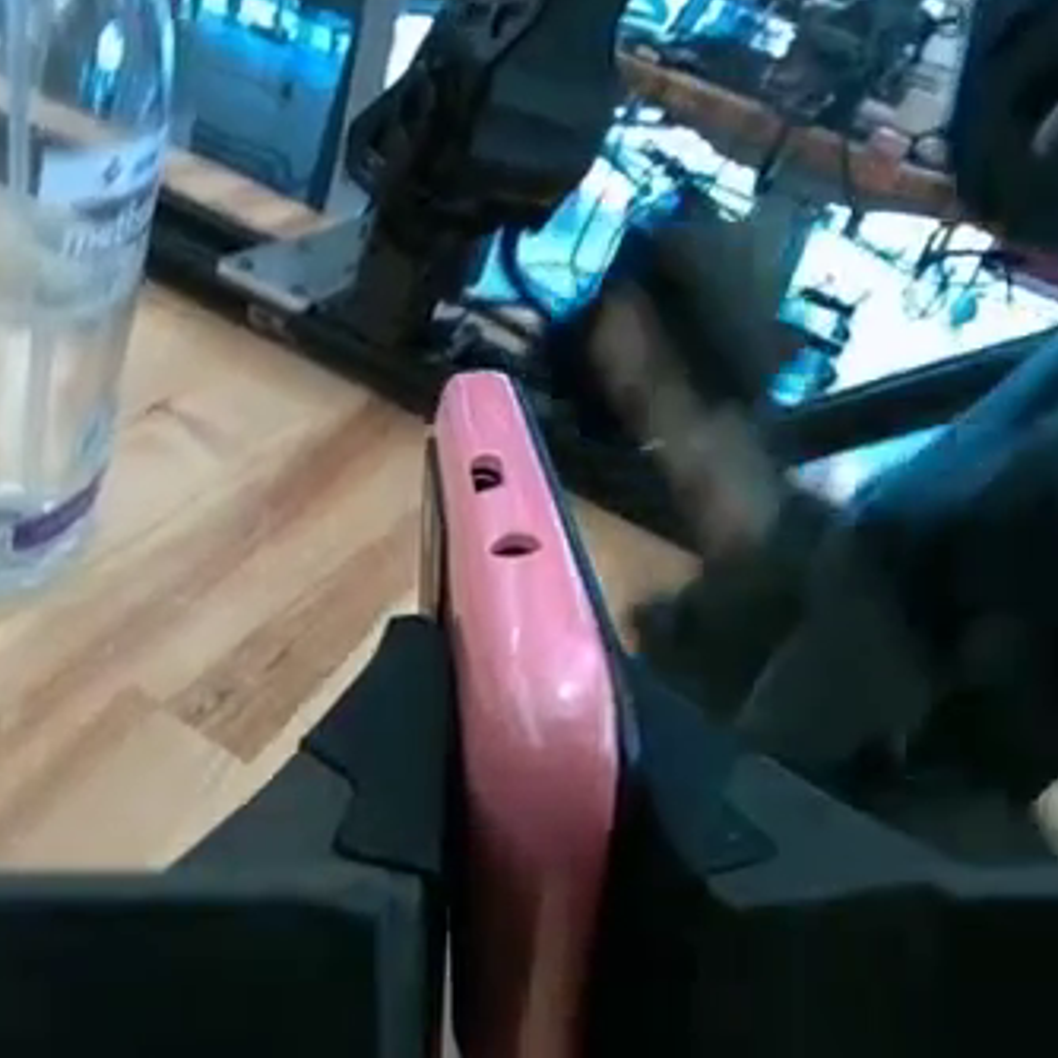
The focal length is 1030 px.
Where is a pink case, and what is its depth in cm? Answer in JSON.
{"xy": [502, 631], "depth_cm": 8.2}
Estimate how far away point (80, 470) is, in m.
0.293
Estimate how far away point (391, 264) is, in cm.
45.5
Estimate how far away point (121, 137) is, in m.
0.246
